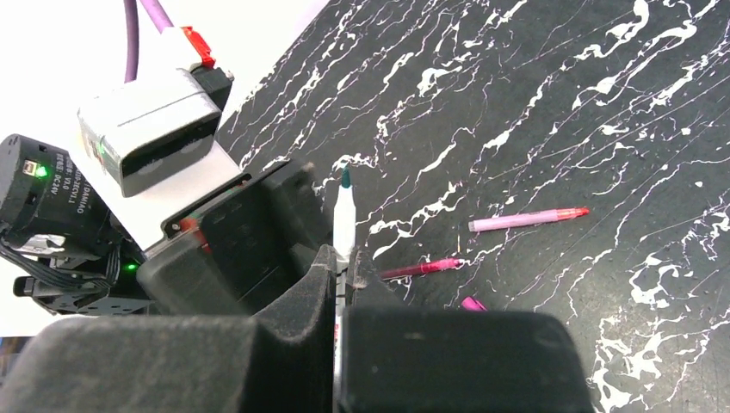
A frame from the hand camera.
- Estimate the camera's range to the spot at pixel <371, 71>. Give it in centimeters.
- 50.6 centimetres
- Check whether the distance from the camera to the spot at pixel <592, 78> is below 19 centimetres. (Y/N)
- N
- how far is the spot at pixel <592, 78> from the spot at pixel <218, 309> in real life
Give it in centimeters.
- 39.6 centimetres
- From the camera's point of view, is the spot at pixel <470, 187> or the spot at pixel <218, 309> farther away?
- the spot at pixel <470, 187>
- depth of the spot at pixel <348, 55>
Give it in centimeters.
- 53.7 centimetres
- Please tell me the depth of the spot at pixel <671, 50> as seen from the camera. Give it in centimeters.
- 34.1 centimetres
